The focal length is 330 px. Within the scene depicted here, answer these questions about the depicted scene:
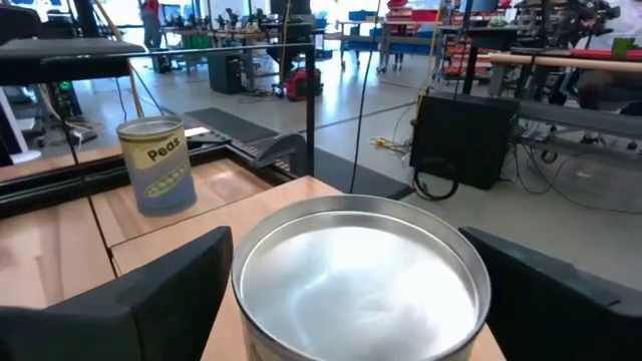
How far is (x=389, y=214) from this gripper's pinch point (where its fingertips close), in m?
0.016

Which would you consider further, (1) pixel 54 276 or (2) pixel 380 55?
(2) pixel 380 55

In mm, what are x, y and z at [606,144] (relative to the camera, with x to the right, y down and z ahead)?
(2211, -288, 2471)

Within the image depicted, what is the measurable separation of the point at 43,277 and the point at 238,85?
15.301 ft

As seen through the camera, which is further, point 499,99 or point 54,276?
point 499,99

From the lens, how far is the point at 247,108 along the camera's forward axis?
3.943m

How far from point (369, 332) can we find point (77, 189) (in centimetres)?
45.3

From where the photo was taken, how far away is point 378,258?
9.9cm

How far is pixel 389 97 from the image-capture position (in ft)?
13.757

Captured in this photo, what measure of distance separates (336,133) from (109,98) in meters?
3.097

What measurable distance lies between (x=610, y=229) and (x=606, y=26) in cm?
136.9

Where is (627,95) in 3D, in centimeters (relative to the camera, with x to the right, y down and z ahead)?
(188.1, -52.7, 196.3)

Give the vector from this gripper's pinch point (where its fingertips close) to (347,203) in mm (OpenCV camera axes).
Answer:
(0, -11, 5)

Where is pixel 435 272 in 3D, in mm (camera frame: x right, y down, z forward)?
(34, 26, 94)

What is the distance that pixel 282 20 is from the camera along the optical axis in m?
3.977

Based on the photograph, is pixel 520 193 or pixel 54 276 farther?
pixel 520 193

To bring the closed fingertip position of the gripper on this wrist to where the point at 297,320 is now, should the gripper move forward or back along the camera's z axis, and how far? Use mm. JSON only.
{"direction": "back", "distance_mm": 26}

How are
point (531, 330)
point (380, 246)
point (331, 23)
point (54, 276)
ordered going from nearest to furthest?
point (531, 330) → point (380, 246) → point (54, 276) → point (331, 23)

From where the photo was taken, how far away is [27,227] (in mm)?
351

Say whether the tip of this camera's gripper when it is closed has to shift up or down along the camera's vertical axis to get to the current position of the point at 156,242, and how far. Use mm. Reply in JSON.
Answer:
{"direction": "down", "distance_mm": 29}

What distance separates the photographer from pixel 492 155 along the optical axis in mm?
2174

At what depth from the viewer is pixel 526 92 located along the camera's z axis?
2.377m

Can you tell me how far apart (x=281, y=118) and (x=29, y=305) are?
3.418 metres

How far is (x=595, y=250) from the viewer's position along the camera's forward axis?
5.385 feet

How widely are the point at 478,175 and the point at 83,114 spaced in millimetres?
4015

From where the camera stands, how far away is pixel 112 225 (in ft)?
1.163

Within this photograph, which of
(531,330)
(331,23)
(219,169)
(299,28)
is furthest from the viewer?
(331,23)
